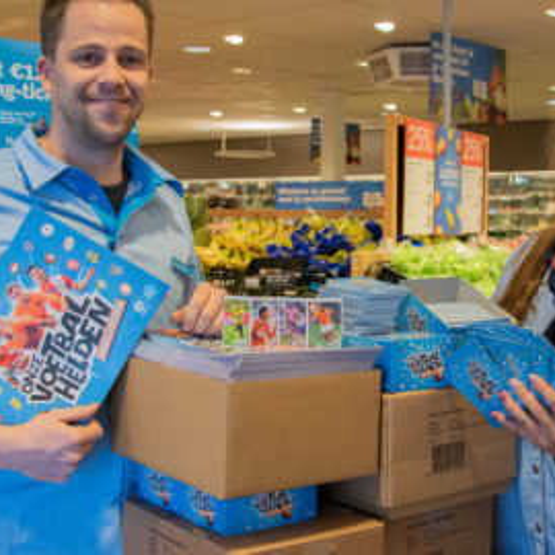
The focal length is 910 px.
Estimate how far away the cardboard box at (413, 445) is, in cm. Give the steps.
Edge pixels: (329, 487), (516, 468)
Physical span: about 27.9 cm
Span in pixels = sqrt((516 - 329)^2 + (487 - 468)^2) = 188 px
Depth = focal length * physical span / span in pixels = 910 * 27.9 / 188 = 135.0 cm
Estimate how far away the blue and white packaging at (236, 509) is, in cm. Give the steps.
Edge pixels: (128, 490), (317, 515)
Physical span: about 26.6 cm
Span in pixels = sqrt((317 - 128)^2 + (515 - 490)^2) = 191 px
Depth = focal length * physical span / span in pixels = 910 * 26.6 / 191 = 126.7 cm
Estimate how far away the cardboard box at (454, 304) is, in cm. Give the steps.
Edge pixels: (397, 321), (512, 321)
Physical span: about 19.6 cm
Span in pixels = 512 - 397 = 115 px
Depth = focal length * physical span / span in pixels = 910 * 19.6 / 115 = 155.1 cm
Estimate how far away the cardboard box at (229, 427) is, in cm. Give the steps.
Edge pixels: (112, 425), (379, 437)
Physical span: about 36.2 cm
Span in pixels = sqrt((379 - 112)^2 + (437 - 425)^2) = 267 px
Depth = focal length * physical span / span in pixels = 910 * 36.2 / 267 = 123.4 cm
